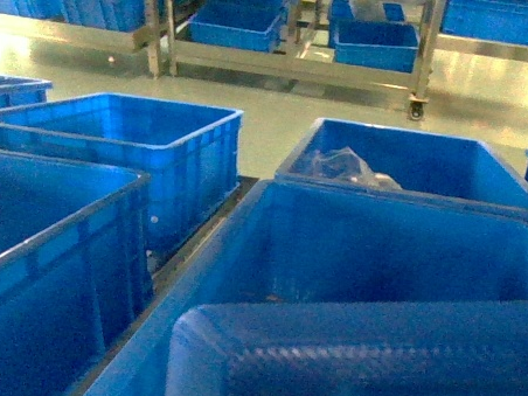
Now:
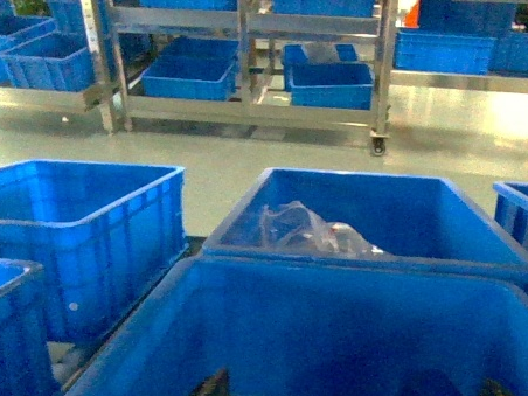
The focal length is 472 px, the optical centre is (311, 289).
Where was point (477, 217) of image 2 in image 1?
[507, 174]
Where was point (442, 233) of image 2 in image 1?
[474, 189]
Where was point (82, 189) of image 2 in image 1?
[147, 124]
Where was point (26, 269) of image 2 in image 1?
[138, 176]
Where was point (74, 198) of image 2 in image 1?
[139, 131]
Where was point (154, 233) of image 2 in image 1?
[216, 166]
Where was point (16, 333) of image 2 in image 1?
[131, 225]
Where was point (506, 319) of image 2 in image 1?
[523, 250]
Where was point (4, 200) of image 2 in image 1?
[83, 127]
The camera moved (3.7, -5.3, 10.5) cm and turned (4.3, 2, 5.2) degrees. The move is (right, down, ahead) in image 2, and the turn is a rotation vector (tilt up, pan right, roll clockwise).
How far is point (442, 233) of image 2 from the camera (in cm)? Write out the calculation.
Match in image 1: (474, 189)
Lens distortion: small
Without the rotation = (474, 189) rotated by (-4.3, -2, -5.2) degrees = (446, 213)
Parallax in y = 213 − 233 = -20 px
Pixels from centre = 213 − 289 = -76 px
Depth = (focal length × move down − pixels from centre × move ahead) ÷ parallax = (472 × (-5.3) − (-76) × 10.5) ÷ (-20) = (-2501.6 − (-798)) ÷ (-20) = -1703.6 ÷ (-20) = 85.2 cm
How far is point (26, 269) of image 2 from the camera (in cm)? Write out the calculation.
Match in image 1: (138, 176)
Lens distortion: small
Without the rotation = (138, 176) rotated by (-4.3, -2, -5.2) degrees = (114, 228)
Parallax in x = 114 − 26 = 88 px
Pixels from centre = 114 − 311 = -197 px
Depth = (focal length × move right − pixels from centre × move ahead) ÷ parallax = (472 × 3.7 − (-197) × 10.5) ÷ 88 = (1746.4 − (-2068.5)) ÷ 88 = 3814.9 ÷ 88 = 43.4 cm
